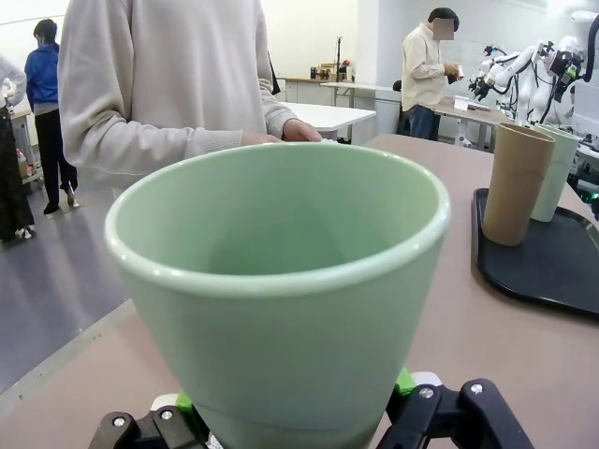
- am i right that the point at (213, 160) is further from camera than the point at (51, 150)
- No.
- Taking depth into account, what's the distance between the point at (278, 44) and the point at (226, 249)?
- About 5.30 meters.
- Please report the distance between the lens and the point at (17, 242).
- About 2.02 meters.
